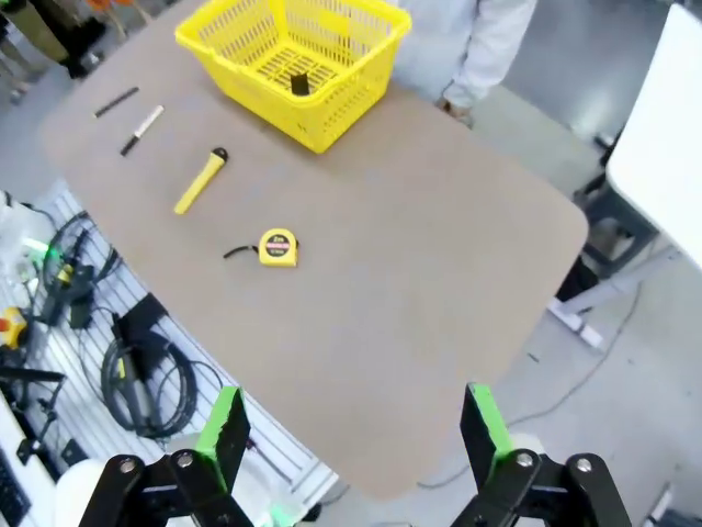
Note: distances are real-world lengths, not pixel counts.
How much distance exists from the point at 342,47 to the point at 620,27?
275.9 centimetres

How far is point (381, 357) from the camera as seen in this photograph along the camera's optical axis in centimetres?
57.9

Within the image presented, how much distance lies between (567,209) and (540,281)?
0.504ft

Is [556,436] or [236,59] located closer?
[236,59]

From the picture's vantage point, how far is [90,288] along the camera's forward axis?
0.764 m

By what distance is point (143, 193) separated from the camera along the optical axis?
688mm

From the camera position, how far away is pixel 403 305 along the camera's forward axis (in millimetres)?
600

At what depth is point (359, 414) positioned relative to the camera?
55.6cm

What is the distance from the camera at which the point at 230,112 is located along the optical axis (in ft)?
2.390

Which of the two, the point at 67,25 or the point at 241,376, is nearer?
the point at 241,376

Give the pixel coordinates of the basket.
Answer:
(329,110)

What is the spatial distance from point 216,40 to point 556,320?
1520 mm

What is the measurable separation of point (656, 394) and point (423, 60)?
166.4 cm

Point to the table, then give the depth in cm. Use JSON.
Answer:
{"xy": [340, 318], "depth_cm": 59.9}

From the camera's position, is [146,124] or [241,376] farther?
[146,124]

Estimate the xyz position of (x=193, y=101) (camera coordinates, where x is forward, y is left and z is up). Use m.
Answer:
(0.747, 0.333, 0.361)

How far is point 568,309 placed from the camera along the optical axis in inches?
54.66

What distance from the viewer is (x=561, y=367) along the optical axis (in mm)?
1421

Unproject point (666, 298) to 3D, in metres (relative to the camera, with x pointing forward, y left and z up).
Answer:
(1.461, -1.492, -0.123)
